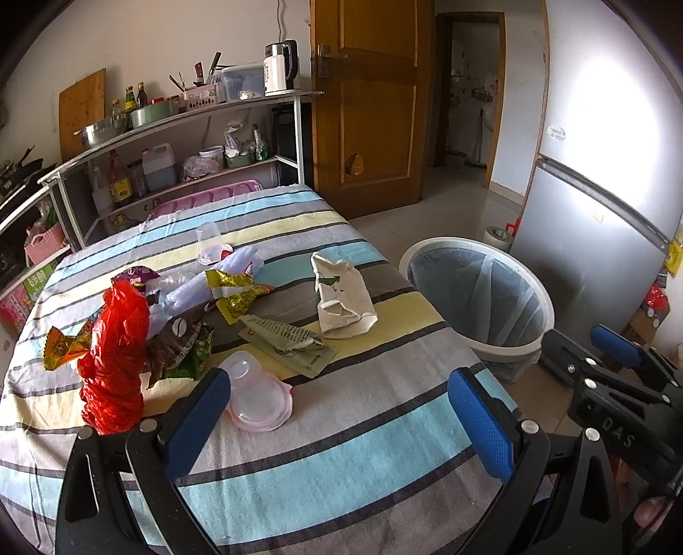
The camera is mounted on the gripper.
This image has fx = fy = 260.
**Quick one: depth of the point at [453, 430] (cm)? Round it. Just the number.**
15

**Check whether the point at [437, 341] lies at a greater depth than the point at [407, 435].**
yes

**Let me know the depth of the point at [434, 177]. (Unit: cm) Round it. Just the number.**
225

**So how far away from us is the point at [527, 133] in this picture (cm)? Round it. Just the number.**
153

